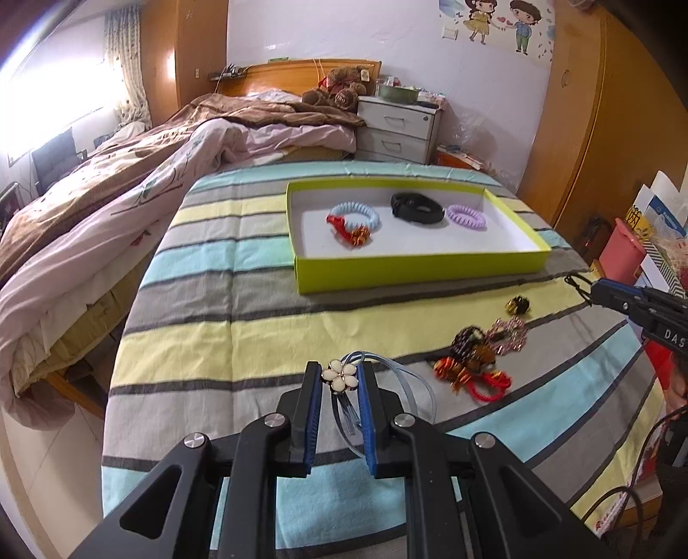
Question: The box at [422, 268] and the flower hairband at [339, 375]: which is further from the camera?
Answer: the box

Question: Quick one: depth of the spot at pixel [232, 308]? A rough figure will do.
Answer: approx. 185 millimetres

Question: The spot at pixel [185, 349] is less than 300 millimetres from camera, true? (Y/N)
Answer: Y

